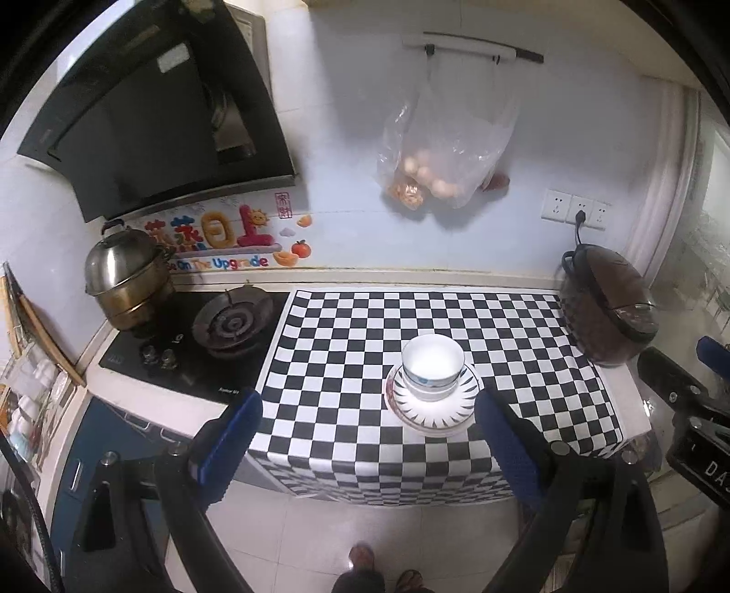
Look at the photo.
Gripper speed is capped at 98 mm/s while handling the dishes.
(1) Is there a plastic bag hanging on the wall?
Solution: Yes, a clear one.
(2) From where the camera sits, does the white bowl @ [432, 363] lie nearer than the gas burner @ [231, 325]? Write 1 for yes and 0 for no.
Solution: 1
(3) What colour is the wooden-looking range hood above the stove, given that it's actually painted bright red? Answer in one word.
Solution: Black
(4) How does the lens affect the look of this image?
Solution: It gives a wide, fisheye-like view with curved edges and dark corners.
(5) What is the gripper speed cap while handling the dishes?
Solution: 98 mm/s
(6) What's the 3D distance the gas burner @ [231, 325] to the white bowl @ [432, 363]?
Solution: Around 53.6 centimetres.
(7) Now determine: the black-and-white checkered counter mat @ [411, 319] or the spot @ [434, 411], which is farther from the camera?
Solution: The black-and-white checkered counter mat.
